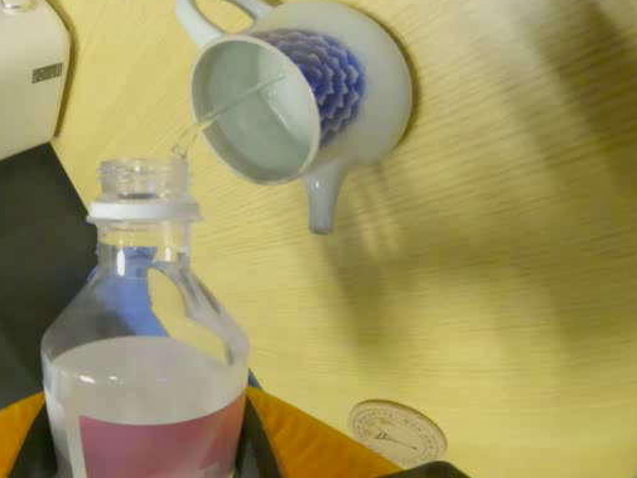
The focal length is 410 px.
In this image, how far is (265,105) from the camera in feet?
0.60

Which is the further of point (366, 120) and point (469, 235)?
point (469, 235)

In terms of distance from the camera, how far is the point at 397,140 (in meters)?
0.18

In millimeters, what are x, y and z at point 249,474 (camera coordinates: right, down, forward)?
(-12, 78, 100)

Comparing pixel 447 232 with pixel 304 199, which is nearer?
pixel 447 232

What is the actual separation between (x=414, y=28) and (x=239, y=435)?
193mm

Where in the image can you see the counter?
[527, 140]

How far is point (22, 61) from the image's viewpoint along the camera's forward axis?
0.25 metres

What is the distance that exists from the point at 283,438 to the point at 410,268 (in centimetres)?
15.5

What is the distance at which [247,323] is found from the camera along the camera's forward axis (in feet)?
1.33

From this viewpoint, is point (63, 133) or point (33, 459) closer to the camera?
point (33, 459)

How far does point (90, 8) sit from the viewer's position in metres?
0.25

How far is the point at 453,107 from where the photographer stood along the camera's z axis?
175 millimetres

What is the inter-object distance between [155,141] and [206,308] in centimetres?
26.8

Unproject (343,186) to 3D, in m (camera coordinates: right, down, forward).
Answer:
(0.016, -0.035, 0.241)

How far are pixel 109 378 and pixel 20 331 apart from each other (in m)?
0.43

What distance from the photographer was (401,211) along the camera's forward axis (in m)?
0.23

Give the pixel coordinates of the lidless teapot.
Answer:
(294, 92)

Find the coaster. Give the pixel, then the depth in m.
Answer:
(396, 430), 0.340 m

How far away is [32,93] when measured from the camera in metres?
0.30

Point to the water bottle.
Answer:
(144, 392)
